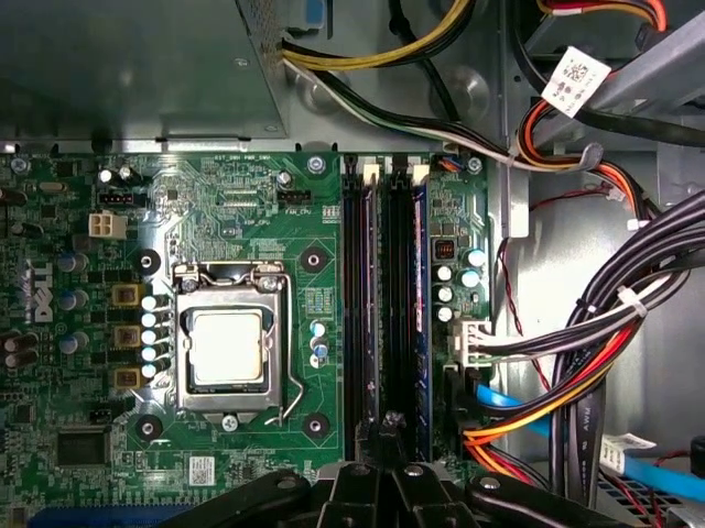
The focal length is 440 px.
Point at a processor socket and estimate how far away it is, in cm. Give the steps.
Location: (225, 347)
Edge pixels: (231, 262), (231, 411)
Size in pixels = 411 - 262 = 149 px
Real size: about 6.6 cm
Distance from the camera = focal length * real size / size in pixels = 440 * 6.6 / 149 = 19.5 cm
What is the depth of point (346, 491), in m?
0.10
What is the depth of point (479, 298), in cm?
19.7
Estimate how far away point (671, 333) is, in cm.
22.2
